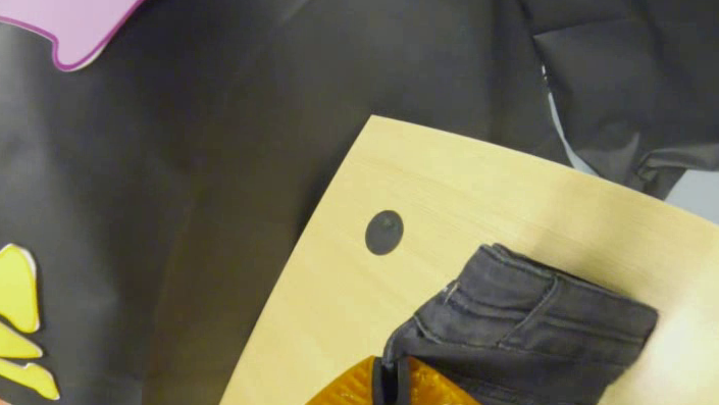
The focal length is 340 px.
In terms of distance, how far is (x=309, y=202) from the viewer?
0.465 metres

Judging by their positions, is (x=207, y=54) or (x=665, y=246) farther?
(x=207, y=54)

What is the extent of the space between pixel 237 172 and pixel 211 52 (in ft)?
0.538

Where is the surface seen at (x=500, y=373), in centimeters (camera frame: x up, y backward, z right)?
(-10.5, -14.3, 7.5)

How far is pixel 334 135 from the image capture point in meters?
0.444

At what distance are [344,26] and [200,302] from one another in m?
0.456

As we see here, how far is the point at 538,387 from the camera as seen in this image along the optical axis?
0.142 metres

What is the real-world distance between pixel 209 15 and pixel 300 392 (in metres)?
0.526

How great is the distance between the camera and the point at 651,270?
16.2 cm

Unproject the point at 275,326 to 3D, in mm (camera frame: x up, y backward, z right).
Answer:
(-209, -448, -130)

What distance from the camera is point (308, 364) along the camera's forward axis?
0.372m

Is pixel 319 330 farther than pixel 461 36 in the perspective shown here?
No

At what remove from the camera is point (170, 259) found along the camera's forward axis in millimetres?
344

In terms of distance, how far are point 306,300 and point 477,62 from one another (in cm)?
49.5

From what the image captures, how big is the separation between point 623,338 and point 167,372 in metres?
0.573

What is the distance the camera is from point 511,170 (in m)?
0.287

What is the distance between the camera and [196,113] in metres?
0.311

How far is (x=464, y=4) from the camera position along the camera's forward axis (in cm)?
40.2

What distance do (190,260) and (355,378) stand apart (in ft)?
1.081

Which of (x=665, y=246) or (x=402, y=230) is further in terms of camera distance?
(x=402, y=230)

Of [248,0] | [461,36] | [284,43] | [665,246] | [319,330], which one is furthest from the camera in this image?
[461,36]

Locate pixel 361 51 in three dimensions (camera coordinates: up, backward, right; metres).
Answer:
(0.231, -0.398, -0.002)

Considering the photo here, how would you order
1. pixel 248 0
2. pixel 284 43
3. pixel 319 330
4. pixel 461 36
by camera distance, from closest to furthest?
pixel 248 0 < pixel 284 43 < pixel 319 330 < pixel 461 36
